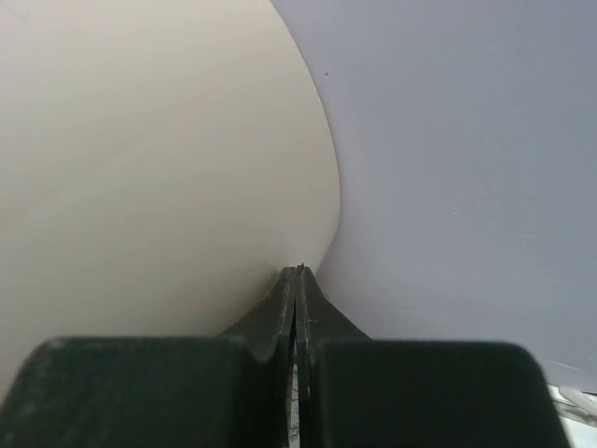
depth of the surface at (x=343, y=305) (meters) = 0.259
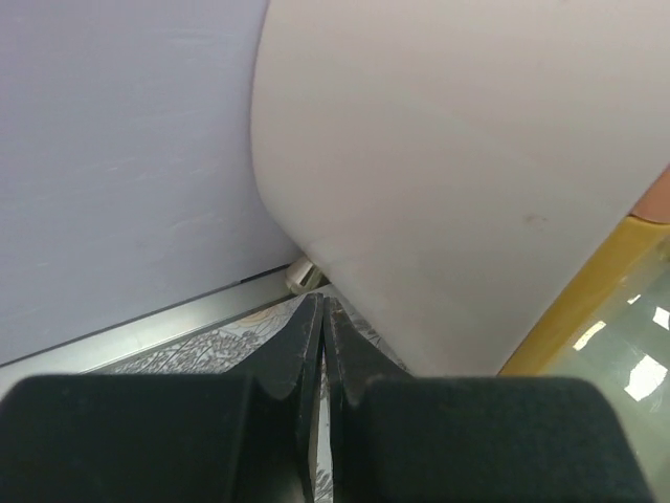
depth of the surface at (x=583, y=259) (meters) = 0.099
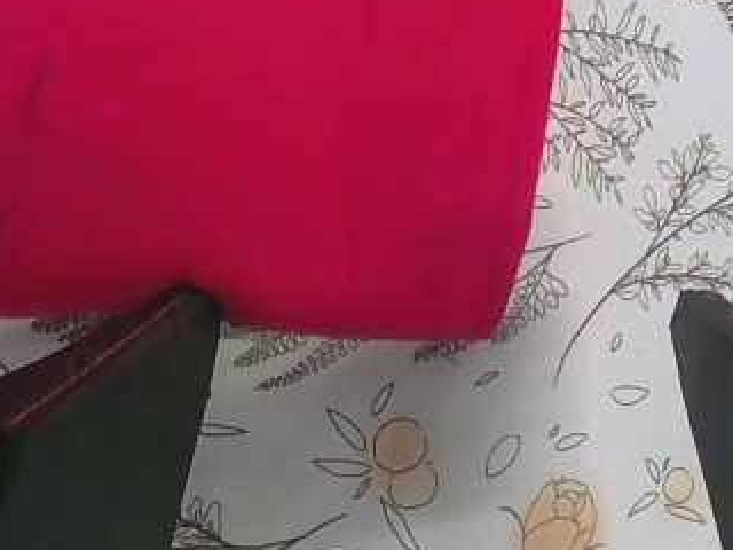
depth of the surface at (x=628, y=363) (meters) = 0.184
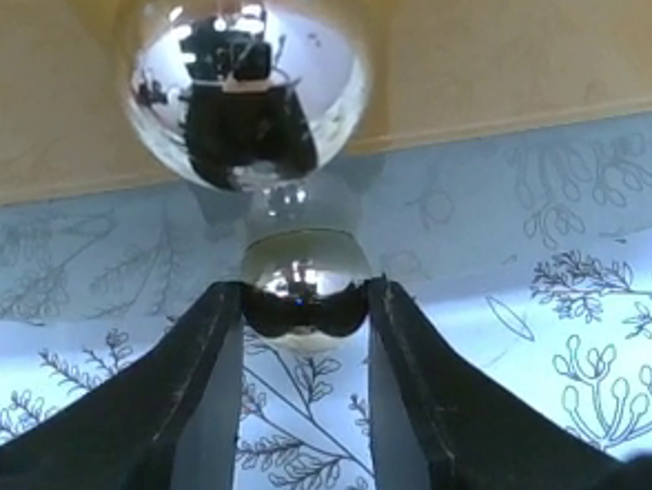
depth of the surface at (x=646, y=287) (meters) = 0.204
